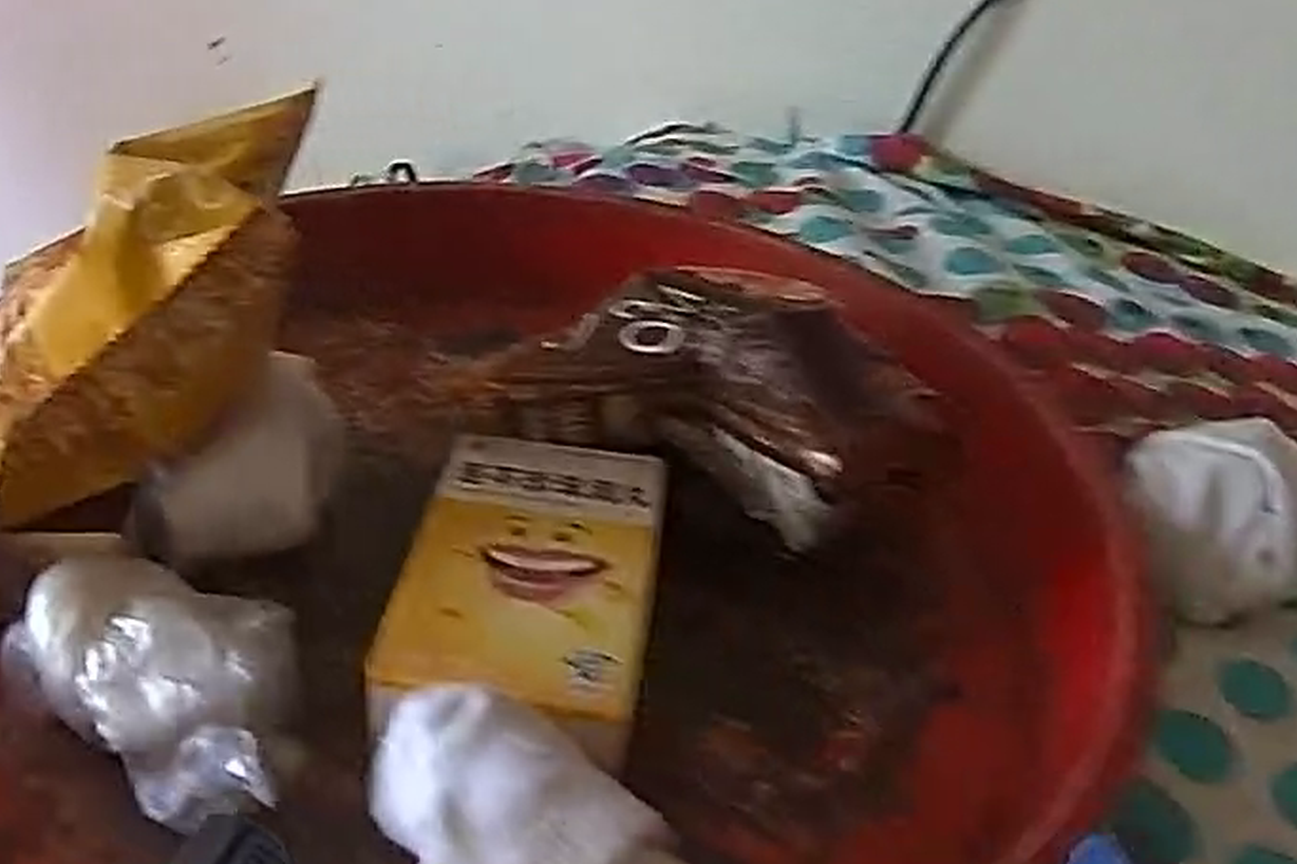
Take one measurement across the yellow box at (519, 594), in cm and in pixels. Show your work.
Real size ≈ 5.3 cm
Edge pixels: (398, 575), (649, 616)
Size in the image = √((649 - 398)² + (616 - 575)²) = 254 px
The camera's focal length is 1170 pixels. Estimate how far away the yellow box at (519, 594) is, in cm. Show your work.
Distance = focal length × real size / size in the image = 1170 × 5.3 / 254 = 24.4 cm
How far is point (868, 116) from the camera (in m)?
0.556
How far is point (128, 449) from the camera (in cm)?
22.9
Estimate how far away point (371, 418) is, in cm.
33.8
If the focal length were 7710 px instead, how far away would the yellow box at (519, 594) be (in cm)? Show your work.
Distance = focal length × real size / size in the image = 7710 × 5.3 / 254 = 160.9 cm
